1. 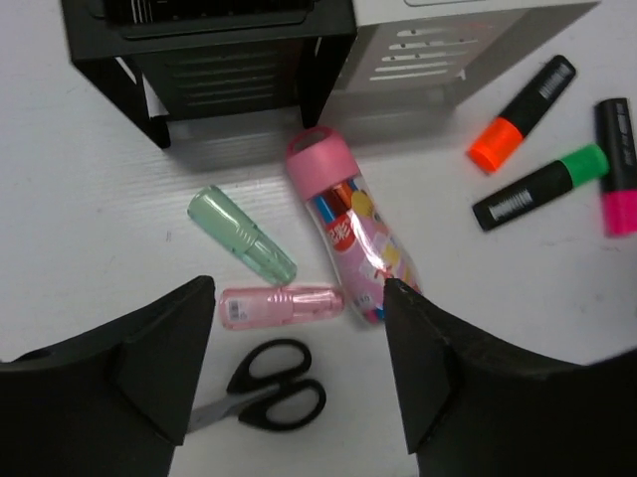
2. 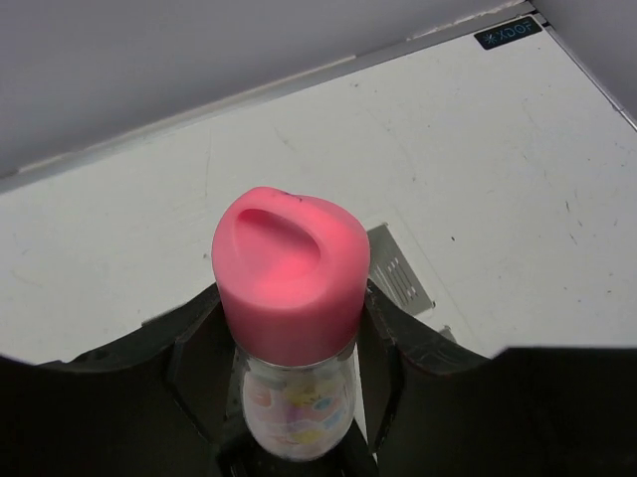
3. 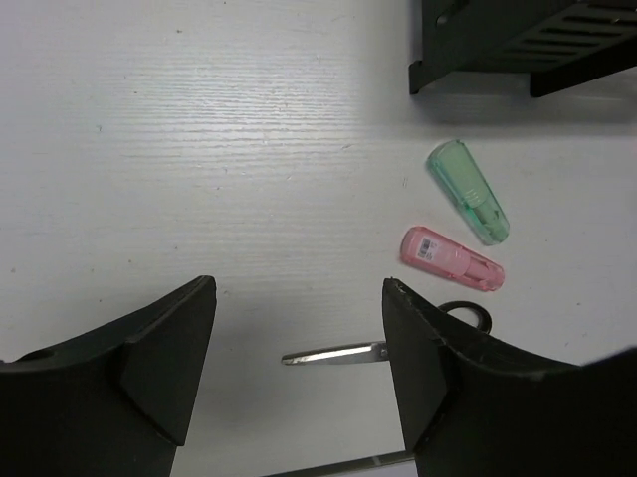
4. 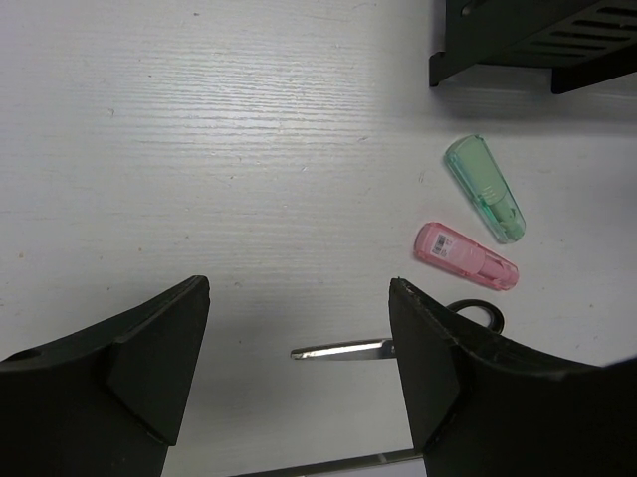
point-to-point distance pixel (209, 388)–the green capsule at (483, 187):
22.7cm.
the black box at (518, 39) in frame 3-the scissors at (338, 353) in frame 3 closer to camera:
The black box.
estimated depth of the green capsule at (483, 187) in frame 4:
26.6cm.
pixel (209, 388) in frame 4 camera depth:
25.2cm.
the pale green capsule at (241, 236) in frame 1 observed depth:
25.9cm.
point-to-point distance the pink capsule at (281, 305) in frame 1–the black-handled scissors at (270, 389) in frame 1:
5.9cm.
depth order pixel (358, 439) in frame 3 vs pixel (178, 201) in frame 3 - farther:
Pixel (358, 439) in frame 3.
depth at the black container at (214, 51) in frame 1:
15.4cm.
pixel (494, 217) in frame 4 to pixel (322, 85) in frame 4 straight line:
14.9cm.
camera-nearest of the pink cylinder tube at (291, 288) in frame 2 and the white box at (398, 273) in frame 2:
The pink cylinder tube.
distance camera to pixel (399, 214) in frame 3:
27.5cm.
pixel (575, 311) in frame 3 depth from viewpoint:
32.0cm.
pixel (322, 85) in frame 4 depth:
24.5cm.
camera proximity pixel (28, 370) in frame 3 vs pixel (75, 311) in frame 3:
Pixel (28, 370) in frame 3.
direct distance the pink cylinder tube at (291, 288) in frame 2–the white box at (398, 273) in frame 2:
22.8cm.
